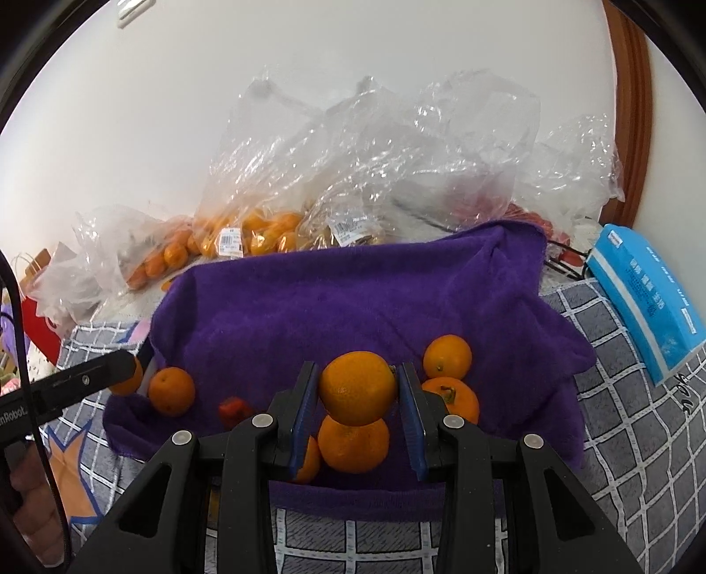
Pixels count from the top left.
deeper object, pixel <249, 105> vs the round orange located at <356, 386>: pixel <249, 105>
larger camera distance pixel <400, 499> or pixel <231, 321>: pixel <231, 321>
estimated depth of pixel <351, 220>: 10.9 in
